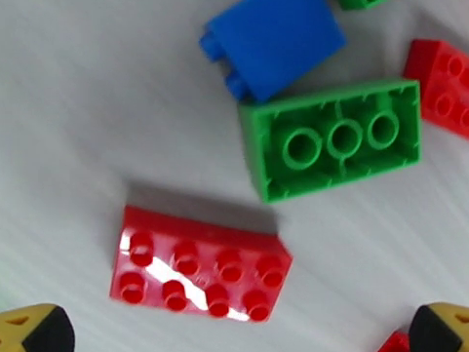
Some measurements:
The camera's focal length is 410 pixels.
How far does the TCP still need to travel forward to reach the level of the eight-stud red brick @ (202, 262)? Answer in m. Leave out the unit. 0.049
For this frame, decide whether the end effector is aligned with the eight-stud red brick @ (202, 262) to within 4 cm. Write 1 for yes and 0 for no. 1
